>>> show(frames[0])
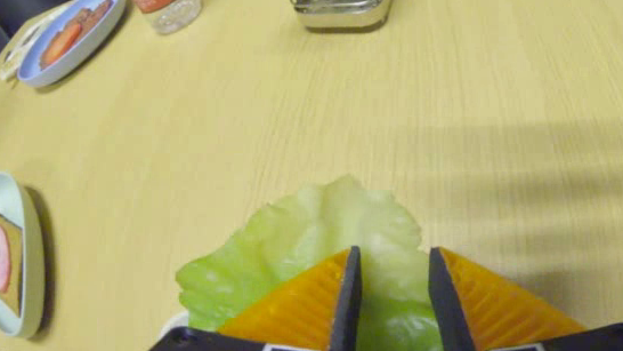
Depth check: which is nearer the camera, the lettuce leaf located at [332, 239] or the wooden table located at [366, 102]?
The lettuce leaf.
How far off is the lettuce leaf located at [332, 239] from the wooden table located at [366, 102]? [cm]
About 10.5 cm.
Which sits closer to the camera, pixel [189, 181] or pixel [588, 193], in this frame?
Pixel [588, 193].
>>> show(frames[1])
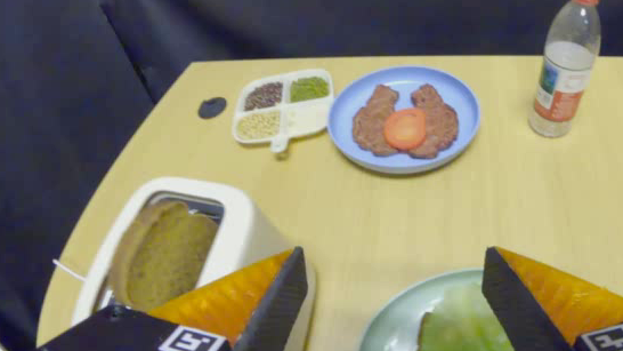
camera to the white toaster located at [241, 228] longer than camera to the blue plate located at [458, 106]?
No.
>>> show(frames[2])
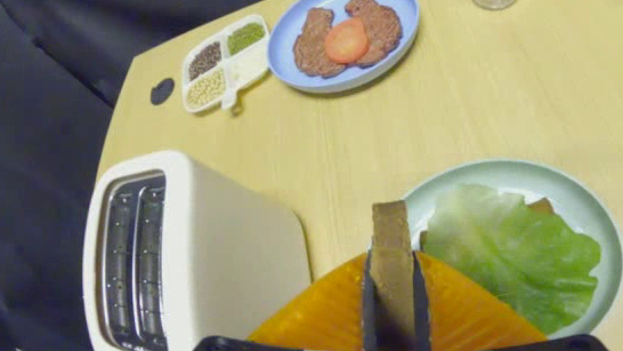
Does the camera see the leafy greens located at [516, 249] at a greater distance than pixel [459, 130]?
No.
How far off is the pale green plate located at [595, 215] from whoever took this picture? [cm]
About 22.0 cm.
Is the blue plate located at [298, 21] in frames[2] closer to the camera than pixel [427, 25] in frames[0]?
No.
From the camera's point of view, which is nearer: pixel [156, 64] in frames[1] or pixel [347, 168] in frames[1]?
Pixel [347, 168] in frames[1].
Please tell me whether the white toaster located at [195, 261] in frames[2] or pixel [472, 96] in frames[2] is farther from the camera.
Pixel [472, 96] in frames[2].
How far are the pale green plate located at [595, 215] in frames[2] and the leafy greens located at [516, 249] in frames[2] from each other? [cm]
About 7.2 cm.
